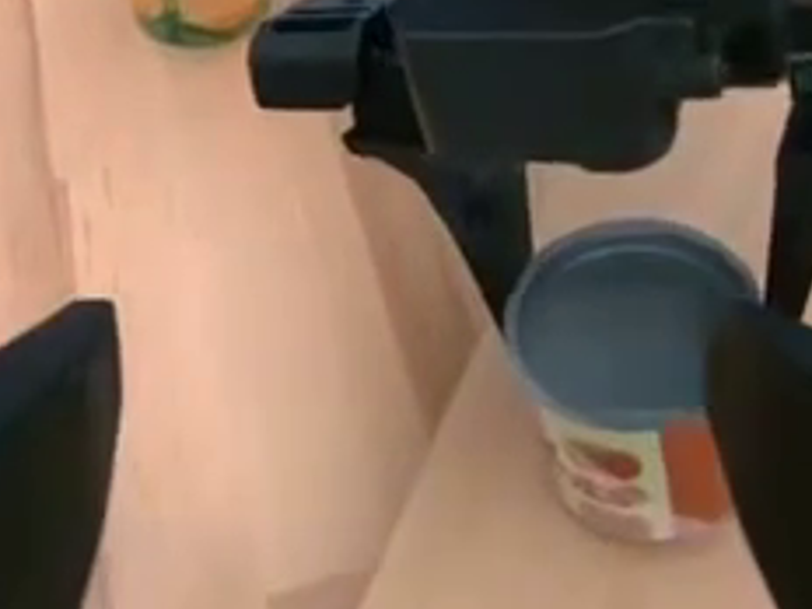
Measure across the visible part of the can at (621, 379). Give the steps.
Actual size ≈ 8.7 cm
Edges: (602, 530), (642, 217)
Apparent size = √((642 − 602)² + (530 − 217)²) = 316 px
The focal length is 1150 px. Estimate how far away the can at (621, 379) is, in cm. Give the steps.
Depth = focal length × actual size ÷ apparent size = 1150 × 8.7 ÷ 316 = 31.7 cm
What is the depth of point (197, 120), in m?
0.470
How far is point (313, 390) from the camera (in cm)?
39.6
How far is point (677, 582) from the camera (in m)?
0.312
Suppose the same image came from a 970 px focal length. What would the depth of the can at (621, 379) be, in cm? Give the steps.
Depth = focal length × actual size ÷ apparent size = 970 × 8.7 ÷ 316 = 26.7 cm
